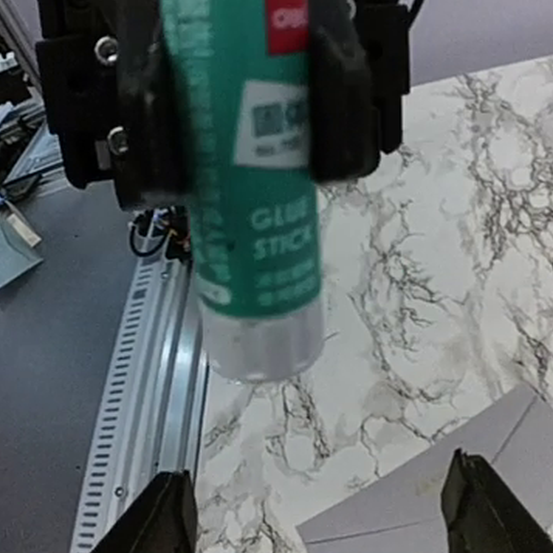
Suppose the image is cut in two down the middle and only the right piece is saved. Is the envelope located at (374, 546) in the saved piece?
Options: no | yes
yes
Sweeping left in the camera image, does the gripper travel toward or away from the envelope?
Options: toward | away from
away from
